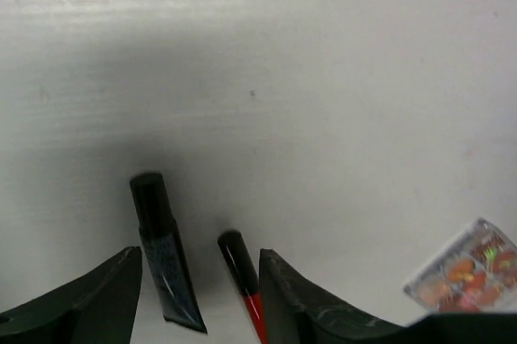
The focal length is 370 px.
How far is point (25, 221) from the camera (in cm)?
17.6
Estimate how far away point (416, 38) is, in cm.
16.5
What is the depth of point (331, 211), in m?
0.202
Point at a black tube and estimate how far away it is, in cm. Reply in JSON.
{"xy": [159, 233], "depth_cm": 17.3}
